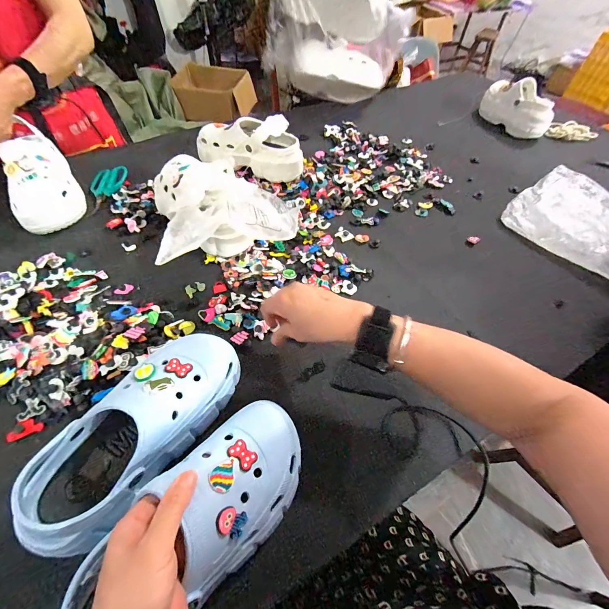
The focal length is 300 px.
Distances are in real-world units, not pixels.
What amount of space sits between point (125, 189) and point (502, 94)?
1074 mm

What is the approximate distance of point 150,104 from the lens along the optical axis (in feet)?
6.386

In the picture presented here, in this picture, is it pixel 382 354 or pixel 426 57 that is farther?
pixel 426 57

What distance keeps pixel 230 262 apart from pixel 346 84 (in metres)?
0.722

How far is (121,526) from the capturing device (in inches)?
9.28

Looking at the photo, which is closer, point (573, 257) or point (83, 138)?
point (573, 257)

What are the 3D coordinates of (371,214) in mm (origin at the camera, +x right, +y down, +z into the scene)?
(144, -195, 660)

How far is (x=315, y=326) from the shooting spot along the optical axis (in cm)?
35.3

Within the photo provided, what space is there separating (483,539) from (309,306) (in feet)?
3.707

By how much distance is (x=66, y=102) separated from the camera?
688 mm

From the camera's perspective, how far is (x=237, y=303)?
0.499 m

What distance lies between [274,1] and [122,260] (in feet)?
2.483

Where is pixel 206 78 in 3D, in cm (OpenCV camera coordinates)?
(-71.3, -164.5, 221.9)

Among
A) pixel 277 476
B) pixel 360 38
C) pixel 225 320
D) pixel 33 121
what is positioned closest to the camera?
pixel 277 476

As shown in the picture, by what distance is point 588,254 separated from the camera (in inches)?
22.92

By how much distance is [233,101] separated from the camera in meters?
2.006

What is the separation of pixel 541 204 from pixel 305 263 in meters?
0.530

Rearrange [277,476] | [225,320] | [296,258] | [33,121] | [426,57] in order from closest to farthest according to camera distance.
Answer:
[277,476] < [225,320] < [296,258] < [33,121] < [426,57]

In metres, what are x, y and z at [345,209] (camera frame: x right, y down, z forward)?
(0.090, -0.209, 0.674)

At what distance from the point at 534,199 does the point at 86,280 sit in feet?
2.963

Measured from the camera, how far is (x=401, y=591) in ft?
1.161

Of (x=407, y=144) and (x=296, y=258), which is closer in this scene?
(x=296, y=258)

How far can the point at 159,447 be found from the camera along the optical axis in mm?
308
